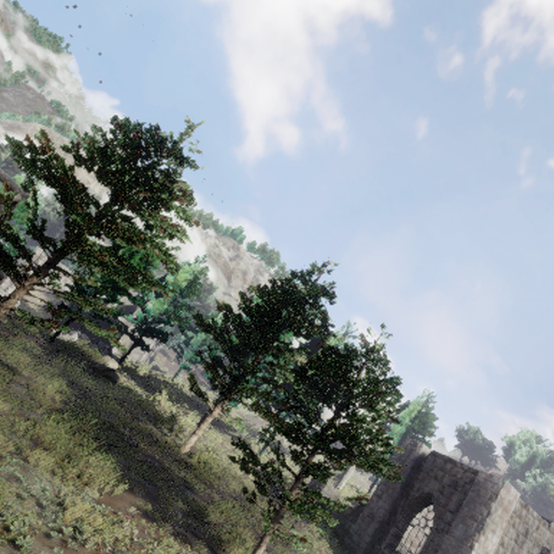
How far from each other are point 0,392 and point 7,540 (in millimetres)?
7153

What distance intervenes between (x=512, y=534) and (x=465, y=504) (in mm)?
2703

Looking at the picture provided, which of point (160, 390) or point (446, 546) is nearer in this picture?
point (446, 546)

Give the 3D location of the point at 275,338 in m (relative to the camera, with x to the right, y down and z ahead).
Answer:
(0.07, 3.23, 23.46)

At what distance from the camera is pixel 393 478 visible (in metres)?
13.1

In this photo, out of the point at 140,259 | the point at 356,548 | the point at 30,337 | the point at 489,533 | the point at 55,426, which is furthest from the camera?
the point at 140,259

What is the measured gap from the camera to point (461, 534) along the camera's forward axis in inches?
687

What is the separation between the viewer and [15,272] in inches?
644

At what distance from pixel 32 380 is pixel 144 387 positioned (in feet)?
49.4

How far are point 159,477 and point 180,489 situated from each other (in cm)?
88

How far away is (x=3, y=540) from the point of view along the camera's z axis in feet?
28.7

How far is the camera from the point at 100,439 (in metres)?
15.6

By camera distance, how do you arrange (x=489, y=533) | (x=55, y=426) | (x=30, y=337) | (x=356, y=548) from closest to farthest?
(x=55, y=426)
(x=489, y=533)
(x=356, y=548)
(x=30, y=337)

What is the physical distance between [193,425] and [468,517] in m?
17.5

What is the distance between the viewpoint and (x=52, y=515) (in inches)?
409

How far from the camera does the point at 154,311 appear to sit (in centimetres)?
3841

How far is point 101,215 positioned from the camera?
17045mm

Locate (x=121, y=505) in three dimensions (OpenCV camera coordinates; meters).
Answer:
(-4.09, 6.20, 12.63)

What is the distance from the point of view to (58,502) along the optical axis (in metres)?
10.9

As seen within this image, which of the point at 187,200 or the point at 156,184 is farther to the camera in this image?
the point at 187,200

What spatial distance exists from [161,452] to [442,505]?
12335 millimetres

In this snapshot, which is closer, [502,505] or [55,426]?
[55,426]

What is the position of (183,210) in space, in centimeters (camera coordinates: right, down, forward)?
(-340, -243, 1800)
